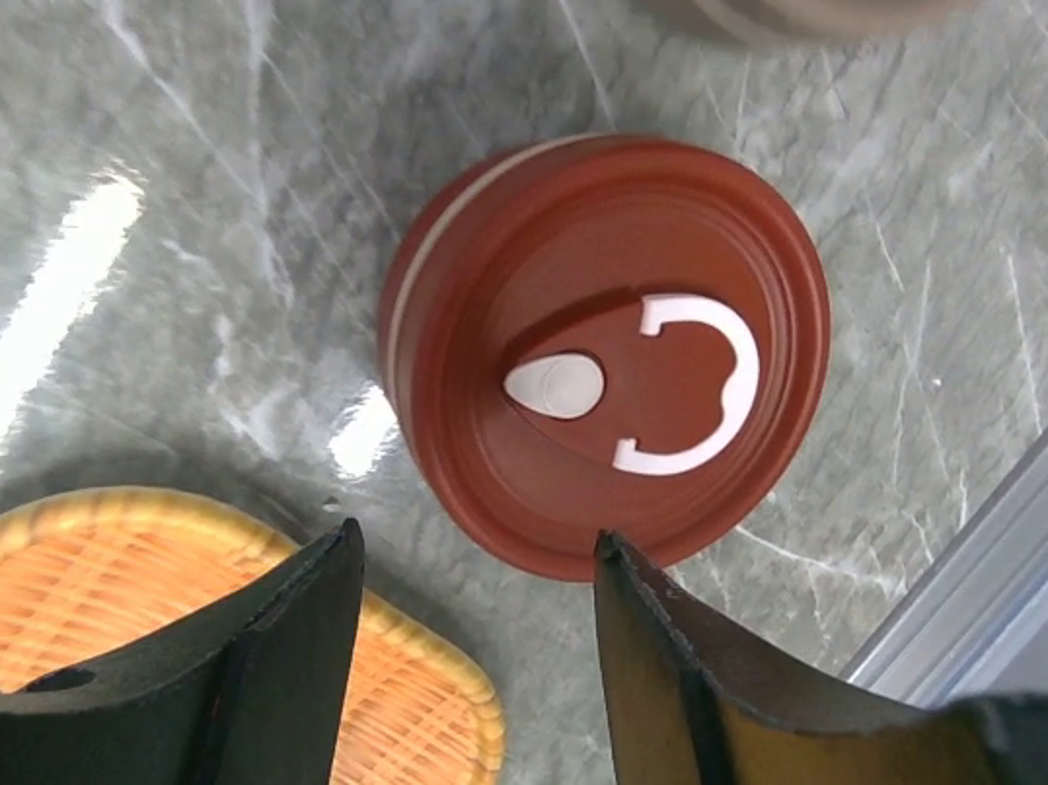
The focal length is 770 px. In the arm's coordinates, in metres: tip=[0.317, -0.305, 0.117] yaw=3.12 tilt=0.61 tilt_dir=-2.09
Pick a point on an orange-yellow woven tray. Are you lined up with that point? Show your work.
Orange-yellow woven tray: pixel (71, 575)
Going straight down, the gripper lands at: (437, 480)
Offset right in the picture ≈ -0.095 m
Offset up in the picture ≈ -0.039 m
Picture right, in the arm's axes = (cos(yaw), sin(yaw)) = (cos(3.12), sin(3.12)) = (-1.000, 0.022)
Picture up, in the arm's axes = (-sin(yaw), cos(yaw)) = (-0.022, -1.000)
Move = offset right × picture right + offset up × picture up = -0.095 × (-1.000, 0.022) + (-0.039) × (-0.022, -1.000) = (0.096, 0.037) m
Target = tip + move = (0.317, -0.305) + (0.096, 0.037) = (0.413, -0.268) m
Length of the move = √(0.096² + 0.037²) = 0.103 m
Lined up (within 0.02 m)? 0.103 ≥ 0.02, so no
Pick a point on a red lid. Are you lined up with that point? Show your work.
Red lid: pixel (608, 318)
Going straight down, the gripper lands at: (437, 480)
Offset right in the picture ≈ 0.042 m
Offset up in the picture ≈ 0.036 m
Picture right, in the arm's axes = (cos(yaw), sin(yaw)) = (cos(3.12), sin(3.12)) = (-1.000, 0.022)
Picture up, in the arm's axes = (-sin(yaw), cos(yaw)) = (-0.022, -1.000)
Move = offset right × picture right + offset up × picture up = 0.042 × (-1.000, 0.022) + 0.036 × (-0.022, -1.000) = (-0.043, -0.035) m
Target = tip + move = (0.317, -0.305) + (-0.043, -0.035) = (0.274, -0.340) m
Length of the move = √((-0.043)² + (-0.035)²) = 0.055 m
Lined up (within 0.02 m)? 0.055 ≥ 0.02, so no
